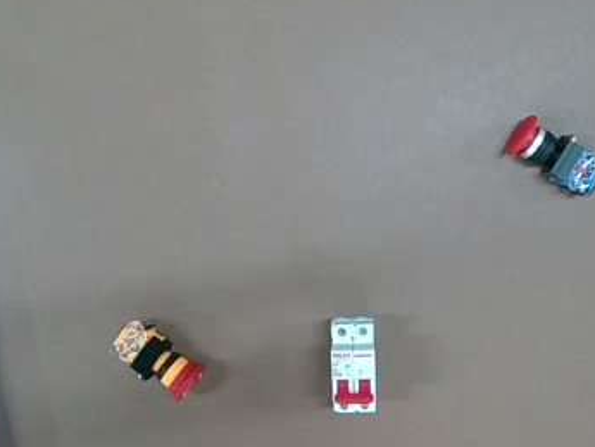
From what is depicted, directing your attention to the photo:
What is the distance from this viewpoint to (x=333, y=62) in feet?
1.911

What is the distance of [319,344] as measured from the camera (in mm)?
598

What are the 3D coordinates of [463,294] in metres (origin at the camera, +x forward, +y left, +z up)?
(0.584, -0.147, -0.063)

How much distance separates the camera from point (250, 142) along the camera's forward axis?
593mm

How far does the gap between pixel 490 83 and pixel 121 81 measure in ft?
1.051

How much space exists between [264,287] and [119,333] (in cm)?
13.9

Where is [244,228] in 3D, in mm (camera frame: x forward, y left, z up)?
(598, 47, -5)

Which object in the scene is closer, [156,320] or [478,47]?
[478,47]

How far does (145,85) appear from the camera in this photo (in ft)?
1.963

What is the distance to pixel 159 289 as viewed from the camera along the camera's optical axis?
60.9cm

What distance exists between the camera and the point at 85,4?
59.8 cm

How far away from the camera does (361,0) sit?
57.7 cm

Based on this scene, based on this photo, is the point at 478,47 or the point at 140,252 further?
the point at 140,252

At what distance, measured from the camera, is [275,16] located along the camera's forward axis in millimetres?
585

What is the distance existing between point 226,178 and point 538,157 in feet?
0.879

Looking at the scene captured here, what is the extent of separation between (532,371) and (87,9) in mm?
505

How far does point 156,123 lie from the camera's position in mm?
600

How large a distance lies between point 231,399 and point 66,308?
0.172 m

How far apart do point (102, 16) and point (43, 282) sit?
241 mm

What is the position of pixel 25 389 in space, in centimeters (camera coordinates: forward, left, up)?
(62.6, 25.2, -15.4)
